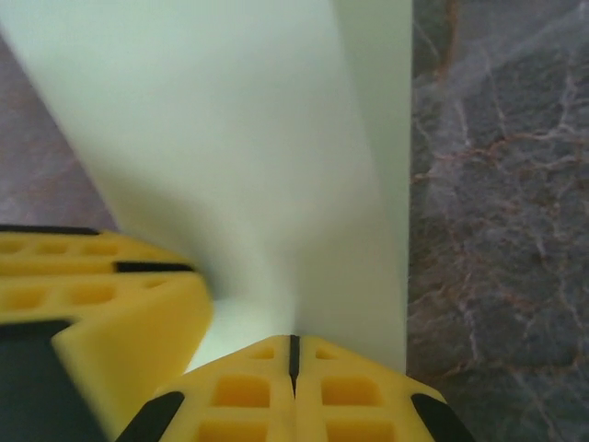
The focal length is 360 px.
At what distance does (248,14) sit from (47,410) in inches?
3.49

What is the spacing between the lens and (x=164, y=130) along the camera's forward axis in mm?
101

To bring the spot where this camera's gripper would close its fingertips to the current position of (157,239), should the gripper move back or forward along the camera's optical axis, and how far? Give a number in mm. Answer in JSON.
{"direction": "forward", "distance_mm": 20}

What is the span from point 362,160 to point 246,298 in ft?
0.16

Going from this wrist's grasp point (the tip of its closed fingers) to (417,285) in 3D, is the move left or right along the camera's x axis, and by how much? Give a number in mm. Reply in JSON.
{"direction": "right", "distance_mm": 24}

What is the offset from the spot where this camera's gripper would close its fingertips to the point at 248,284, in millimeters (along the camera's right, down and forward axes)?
(-14, -17, 3)

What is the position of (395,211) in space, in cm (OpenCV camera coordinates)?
(2.0, -0.1, 7.2)

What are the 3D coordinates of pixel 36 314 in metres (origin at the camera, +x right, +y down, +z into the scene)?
(-0.050, 0.018, 0.068)

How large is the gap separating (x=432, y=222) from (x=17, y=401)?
82mm

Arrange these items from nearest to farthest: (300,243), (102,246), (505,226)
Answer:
(505,226) → (300,243) → (102,246)

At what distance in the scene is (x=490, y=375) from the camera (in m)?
0.07

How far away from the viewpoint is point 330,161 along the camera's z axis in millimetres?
76

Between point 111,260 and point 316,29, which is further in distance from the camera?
point 111,260

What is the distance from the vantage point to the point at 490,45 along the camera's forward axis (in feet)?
0.19

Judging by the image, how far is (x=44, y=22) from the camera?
119mm

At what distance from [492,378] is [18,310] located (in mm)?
93

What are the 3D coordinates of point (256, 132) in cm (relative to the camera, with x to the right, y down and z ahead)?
(-1.0, -2.0, 8.5)

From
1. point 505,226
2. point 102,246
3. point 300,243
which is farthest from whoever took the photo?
point 102,246

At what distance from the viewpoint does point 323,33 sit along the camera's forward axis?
0.07 m

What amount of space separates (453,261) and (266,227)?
43 millimetres

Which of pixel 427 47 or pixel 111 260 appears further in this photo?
pixel 111 260

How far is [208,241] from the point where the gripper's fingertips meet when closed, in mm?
39

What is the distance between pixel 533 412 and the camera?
0.07m

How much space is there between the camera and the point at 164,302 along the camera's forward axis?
83 mm

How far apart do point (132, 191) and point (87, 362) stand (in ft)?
0.20

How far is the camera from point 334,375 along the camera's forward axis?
7.1cm
